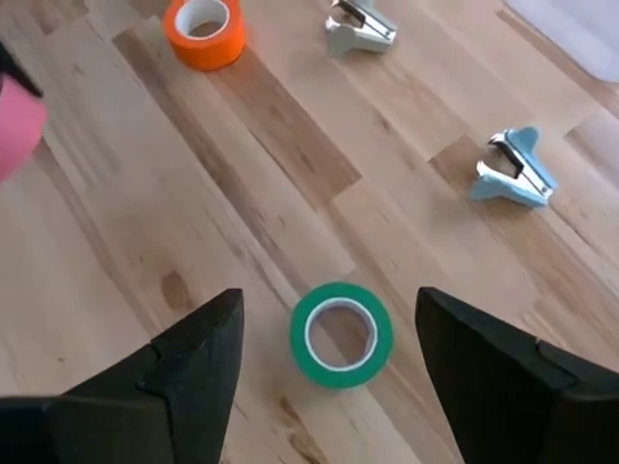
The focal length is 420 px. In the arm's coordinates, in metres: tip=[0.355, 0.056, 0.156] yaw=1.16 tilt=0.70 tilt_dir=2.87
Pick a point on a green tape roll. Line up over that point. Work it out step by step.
Green tape roll: pixel (341, 338)
Spot straight below the gripper: (344, 347)
Error right in the picture ≈ -0.002 m
Error up in the picture ≈ 0.006 m
Picture right, in the arm's axes = (cos(yaw), sin(yaw)) = (cos(1.16), sin(1.16)) = (0.399, 0.917)
Picture up, in the arm's axes = (-sin(yaw), cos(yaw)) = (-0.917, 0.399)
Move = error right × picture right + error up × picture up = -0.002 × (0.399, 0.917) + 0.006 × (-0.917, 0.399) = (-0.006, 0.001) m
Goal = tip + move = (0.355, 0.056) + (-0.006, 0.001) = (0.349, 0.057) m
Distance to move = √((-0.006)² + 0.001²) = 0.006 m
Lined up to begin with (within 0.02 m)? 0.006 < 0.02, so yes
